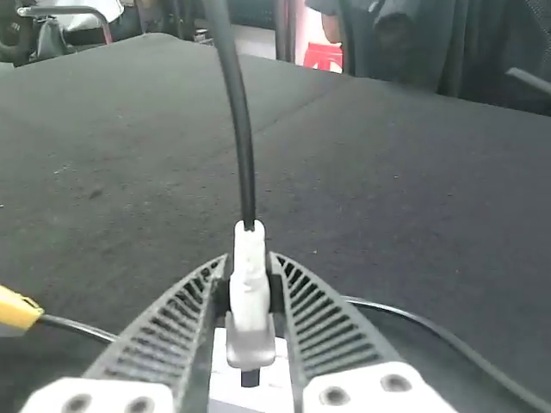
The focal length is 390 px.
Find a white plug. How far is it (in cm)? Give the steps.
Pixel: (249, 284)
Edges: (247, 226), (251, 370)
Size in the image = √((251 − 247)² + (370 − 226)²) = 144 px
Actual size ≈ 4.4 cm
Distance from the camera = focal length × actual size ÷ size in the image = 390 × 4.4 ÷ 144 = 11.9 cm
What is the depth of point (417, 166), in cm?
28.3
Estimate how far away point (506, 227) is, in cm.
23.1
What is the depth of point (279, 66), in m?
0.446
